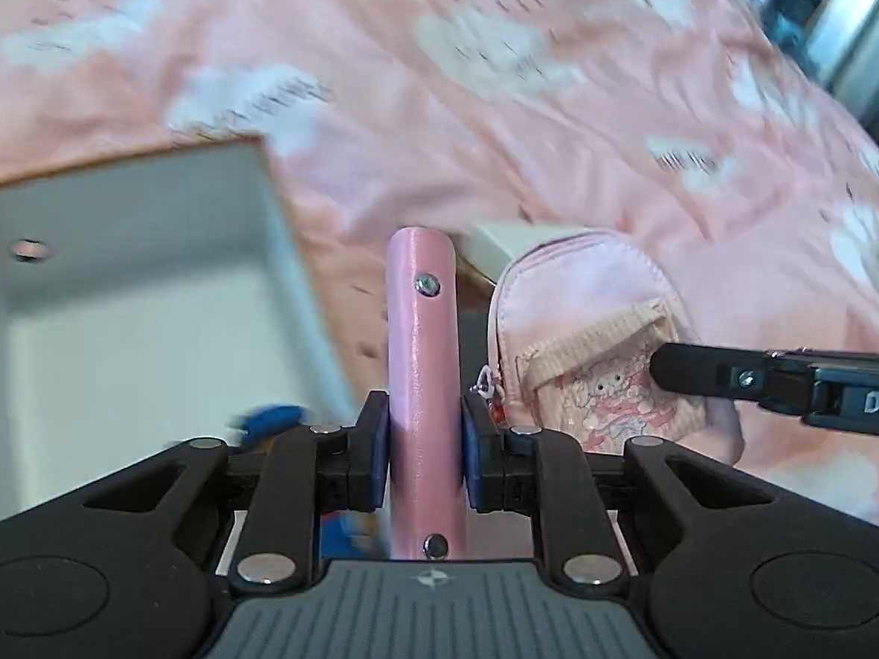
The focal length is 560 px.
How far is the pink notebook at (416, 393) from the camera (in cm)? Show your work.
True size ~ 1.8 cm
Opposite edges: (388, 394), (461, 393)
Size in the image = sqrt((461 - 388)**2 + (394 - 393)**2) = 73 px
Distance = focal length * true size / size in the image = 560 * 1.8 / 73 = 13.8 cm
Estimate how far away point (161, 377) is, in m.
0.340
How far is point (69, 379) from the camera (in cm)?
31.9
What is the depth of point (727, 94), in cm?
76.9
